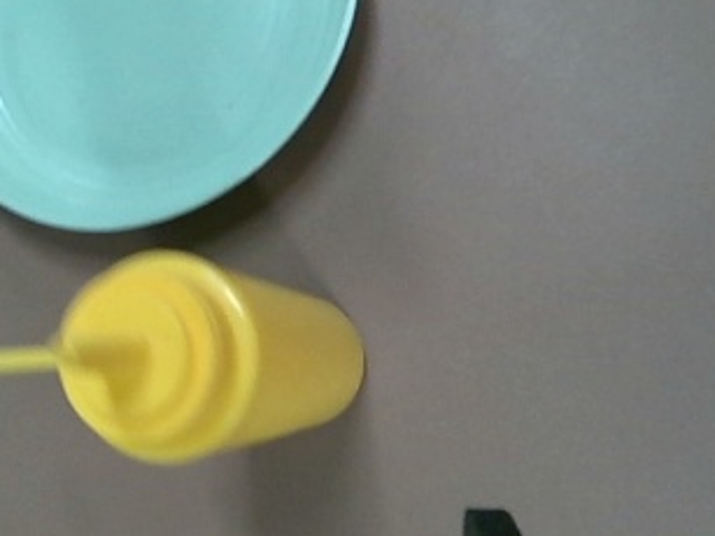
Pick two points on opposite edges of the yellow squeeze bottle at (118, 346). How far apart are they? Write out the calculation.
Actual span ≈ 4.1 cm
Endpoints: (99, 435), (139, 255)
Span in pixels = √((139 - 99)² + (435 - 255)²) = 184 px
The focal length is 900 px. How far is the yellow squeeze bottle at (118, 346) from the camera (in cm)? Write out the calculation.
Distance = focal length × actual span / span in pixels = 900 × 4.1 / 184 = 20.1 cm
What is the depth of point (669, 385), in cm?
29.8
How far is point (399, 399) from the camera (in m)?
0.323
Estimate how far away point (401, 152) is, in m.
0.341
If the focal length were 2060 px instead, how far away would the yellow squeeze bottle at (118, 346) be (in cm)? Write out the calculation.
Distance = focal length × actual span / span in pixels = 2060 × 4.1 / 184 = 45.9 cm
